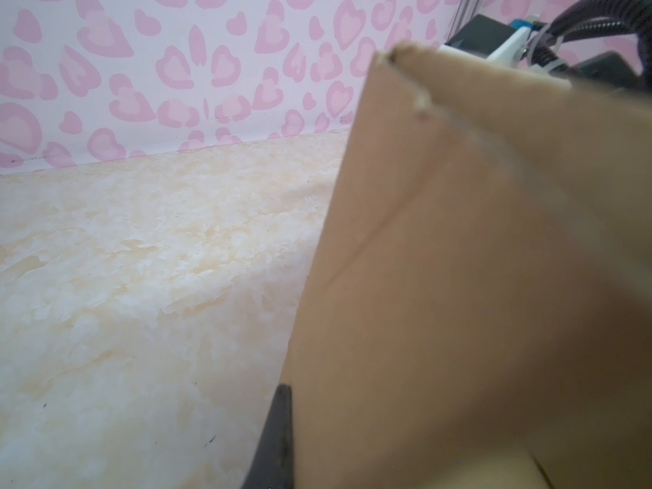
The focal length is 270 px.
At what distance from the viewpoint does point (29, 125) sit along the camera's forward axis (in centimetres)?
38.9

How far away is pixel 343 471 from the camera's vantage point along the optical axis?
6.1 centimetres

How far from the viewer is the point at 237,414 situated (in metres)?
0.226

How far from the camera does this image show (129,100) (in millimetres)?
442

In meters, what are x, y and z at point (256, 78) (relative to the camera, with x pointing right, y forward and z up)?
(-0.142, 0.531, 0.307)

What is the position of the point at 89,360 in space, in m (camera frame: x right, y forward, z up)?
(-0.222, 0.231, -0.102)

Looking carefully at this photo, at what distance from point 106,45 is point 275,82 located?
28.8 cm

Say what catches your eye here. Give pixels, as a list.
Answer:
- paper box [505,275]

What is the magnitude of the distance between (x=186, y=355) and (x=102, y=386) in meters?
0.071

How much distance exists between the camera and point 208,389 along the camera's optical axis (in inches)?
9.24

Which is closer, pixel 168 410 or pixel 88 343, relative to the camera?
pixel 168 410

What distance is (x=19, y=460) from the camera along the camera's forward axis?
17.7 cm

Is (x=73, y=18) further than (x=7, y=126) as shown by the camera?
No

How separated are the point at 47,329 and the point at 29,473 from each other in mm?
119

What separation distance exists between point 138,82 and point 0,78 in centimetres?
18.1

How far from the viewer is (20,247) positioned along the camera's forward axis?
298 mm

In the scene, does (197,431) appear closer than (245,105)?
Yes

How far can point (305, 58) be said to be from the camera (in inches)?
21.89
